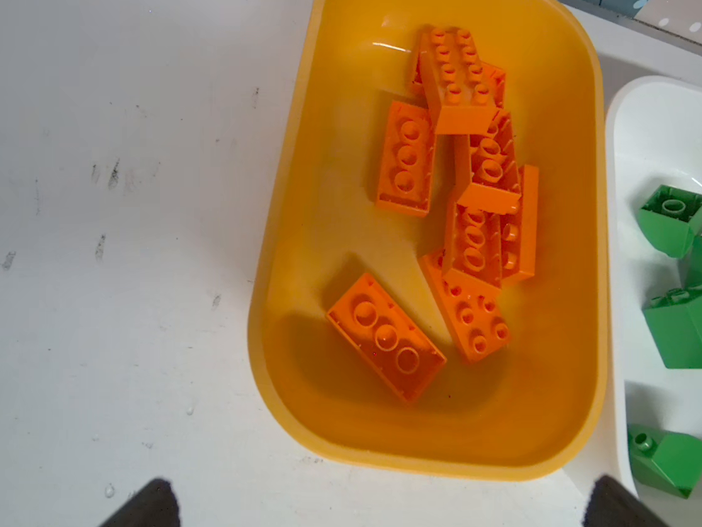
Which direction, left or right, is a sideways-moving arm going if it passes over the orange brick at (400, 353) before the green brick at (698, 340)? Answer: right
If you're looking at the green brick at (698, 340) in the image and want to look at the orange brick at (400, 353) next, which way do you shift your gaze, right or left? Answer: left
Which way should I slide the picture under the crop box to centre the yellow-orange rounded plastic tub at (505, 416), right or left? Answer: left
